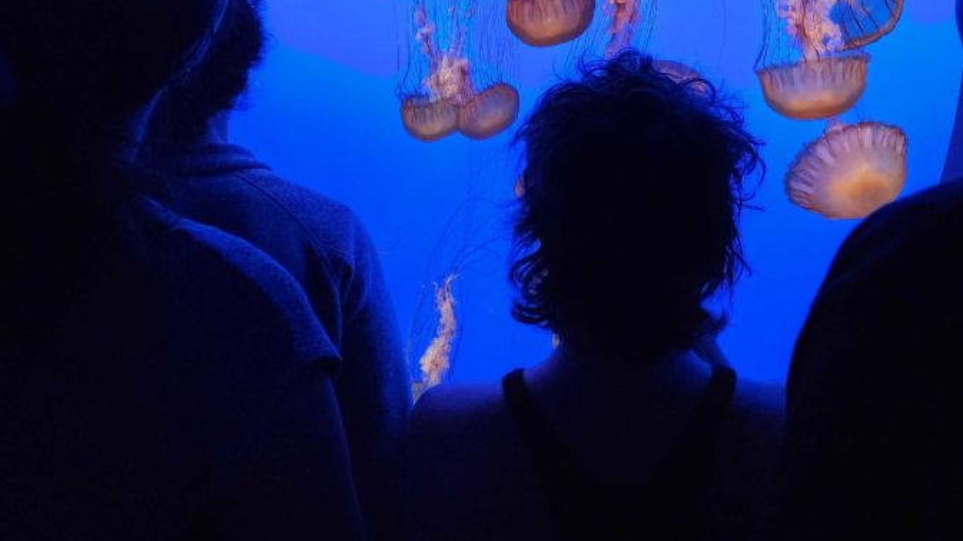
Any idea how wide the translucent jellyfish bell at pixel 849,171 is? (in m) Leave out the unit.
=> 0.16
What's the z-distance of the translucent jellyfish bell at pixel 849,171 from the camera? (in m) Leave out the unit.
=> 1.69
